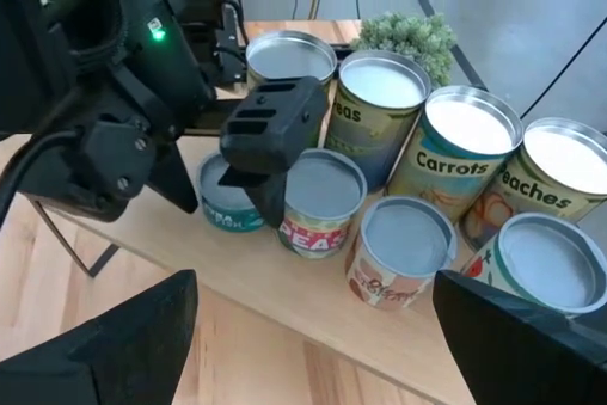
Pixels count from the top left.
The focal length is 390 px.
> If the picture were mirrored horizontally, on which side of the grey-topped can seen at column 541, row 261 would the blue-lidded can seen at column 231, row 213 show up, left or right?
right
> Sweeping the green-dotted can seen at column 326, row 189 away from the grey-topped can seen at column 541, row 261 means moving it which way in the image, left or right?
left
> Suppose the green-dotted can seen at column 326, row 189 is pushed on its right side, camera view. Does it slide toward the blue-lidded can seen at column 231, row 213?
yes
